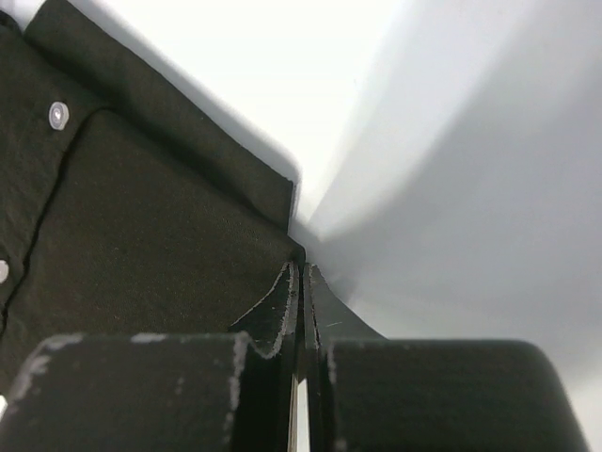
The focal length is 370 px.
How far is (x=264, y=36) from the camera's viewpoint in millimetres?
147

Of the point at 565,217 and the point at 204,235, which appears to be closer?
the point at 565,217

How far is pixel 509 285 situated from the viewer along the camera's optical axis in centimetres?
12.9

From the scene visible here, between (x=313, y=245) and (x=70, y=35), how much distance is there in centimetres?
16.6

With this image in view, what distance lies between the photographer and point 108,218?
0.575 feet

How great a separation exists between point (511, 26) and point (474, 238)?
68 millimetres

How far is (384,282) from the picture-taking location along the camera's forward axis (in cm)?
14.9

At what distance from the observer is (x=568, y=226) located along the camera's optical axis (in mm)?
117

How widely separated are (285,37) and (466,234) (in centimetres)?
10.2

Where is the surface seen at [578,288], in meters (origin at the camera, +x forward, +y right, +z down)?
(0.120, 0.093, 0.022)

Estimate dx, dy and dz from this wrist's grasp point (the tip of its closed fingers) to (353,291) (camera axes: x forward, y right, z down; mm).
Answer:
(6, 23, 12)

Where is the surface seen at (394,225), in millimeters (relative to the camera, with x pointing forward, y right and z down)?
(141, 36, 1)

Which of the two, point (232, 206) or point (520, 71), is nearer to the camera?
point (520, 71)

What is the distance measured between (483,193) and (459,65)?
0.043m

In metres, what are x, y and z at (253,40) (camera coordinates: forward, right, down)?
(0.150, -0.020, -0.074)

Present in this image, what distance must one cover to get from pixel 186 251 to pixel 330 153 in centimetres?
7.6

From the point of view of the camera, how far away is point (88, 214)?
179mm

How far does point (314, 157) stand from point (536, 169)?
0.256ft

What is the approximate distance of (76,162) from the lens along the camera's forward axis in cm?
18.0

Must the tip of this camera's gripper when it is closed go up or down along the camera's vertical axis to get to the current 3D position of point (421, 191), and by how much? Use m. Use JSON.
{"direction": "up", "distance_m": 0.028}

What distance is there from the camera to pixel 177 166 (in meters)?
0.164

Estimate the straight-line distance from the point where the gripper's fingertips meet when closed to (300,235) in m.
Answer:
0.016

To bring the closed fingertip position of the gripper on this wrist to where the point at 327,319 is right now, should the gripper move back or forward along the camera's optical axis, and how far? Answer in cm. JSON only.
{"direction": "back", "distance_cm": 6.2}

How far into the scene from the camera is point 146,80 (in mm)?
174
